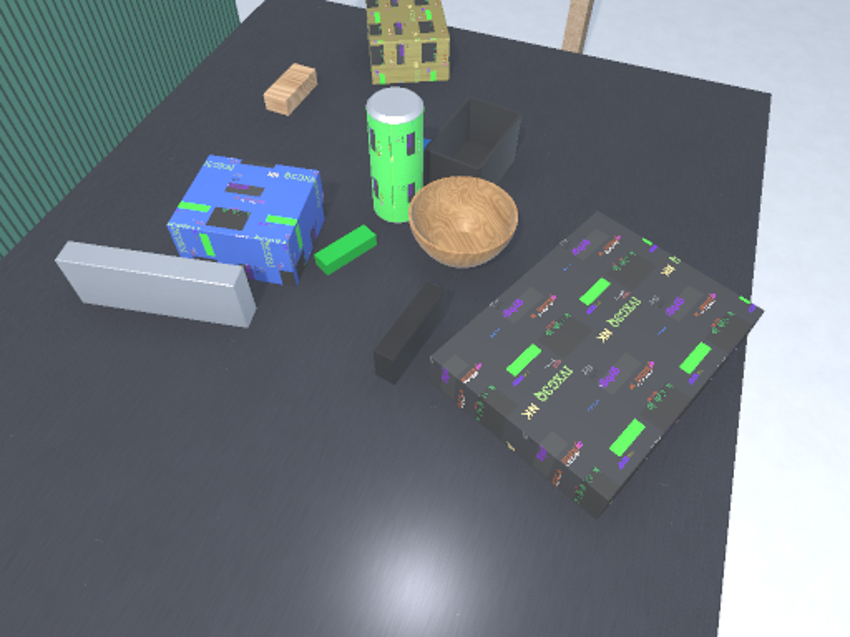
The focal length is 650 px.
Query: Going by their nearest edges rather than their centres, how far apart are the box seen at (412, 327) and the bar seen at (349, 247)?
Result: 95 millimeters
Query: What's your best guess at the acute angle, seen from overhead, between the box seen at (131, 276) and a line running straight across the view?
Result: 10 deg
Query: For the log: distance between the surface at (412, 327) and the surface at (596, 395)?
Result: 163 millimeters
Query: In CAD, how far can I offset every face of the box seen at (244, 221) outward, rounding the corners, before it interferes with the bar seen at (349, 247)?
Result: 9 millimeters
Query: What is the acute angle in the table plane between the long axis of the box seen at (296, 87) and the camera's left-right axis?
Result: 66 deg
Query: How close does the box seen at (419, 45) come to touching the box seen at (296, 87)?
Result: 71 millimeters
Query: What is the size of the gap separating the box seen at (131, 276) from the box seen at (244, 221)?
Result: 33 millimeters
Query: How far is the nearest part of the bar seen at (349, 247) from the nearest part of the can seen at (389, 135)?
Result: 26 millimeters
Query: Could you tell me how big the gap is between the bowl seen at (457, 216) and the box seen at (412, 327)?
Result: 30 millimeters
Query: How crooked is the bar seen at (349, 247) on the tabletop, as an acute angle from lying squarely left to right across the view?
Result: 42 deg
